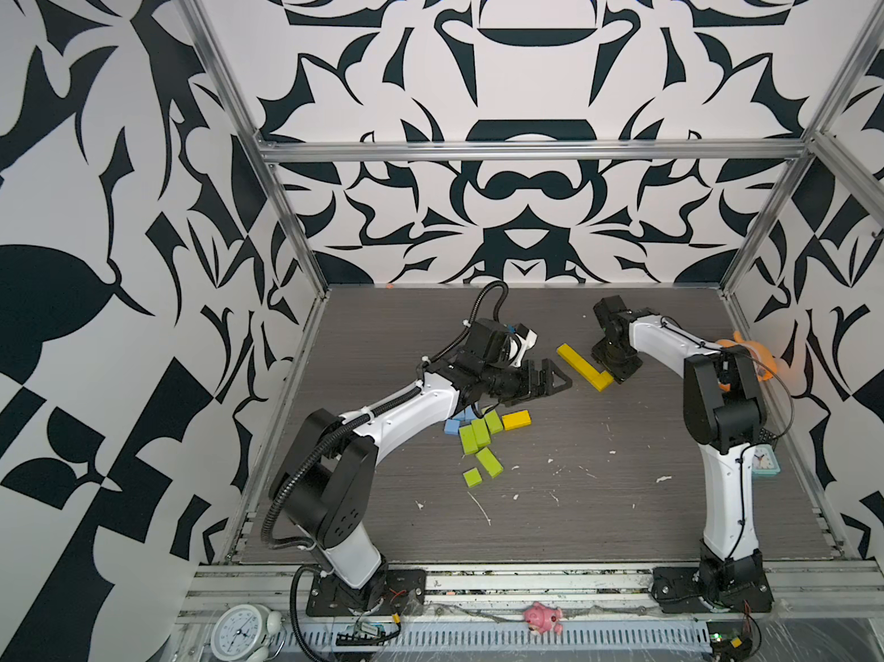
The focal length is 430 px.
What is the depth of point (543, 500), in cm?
86.2
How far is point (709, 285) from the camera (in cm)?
127.5
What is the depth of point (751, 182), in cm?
102.2
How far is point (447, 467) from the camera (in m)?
0.90
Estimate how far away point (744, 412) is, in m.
0.59
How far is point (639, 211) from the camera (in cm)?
109.4
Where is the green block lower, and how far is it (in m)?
(485, 457), 0.902 m
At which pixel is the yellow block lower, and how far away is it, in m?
(511, 421), 0.957 m
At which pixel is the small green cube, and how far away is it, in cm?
(472, 476), 88.0 cm
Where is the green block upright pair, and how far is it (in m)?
(473, 437), 0.931 m
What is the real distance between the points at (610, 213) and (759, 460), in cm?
65.7
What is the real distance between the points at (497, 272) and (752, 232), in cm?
68.3
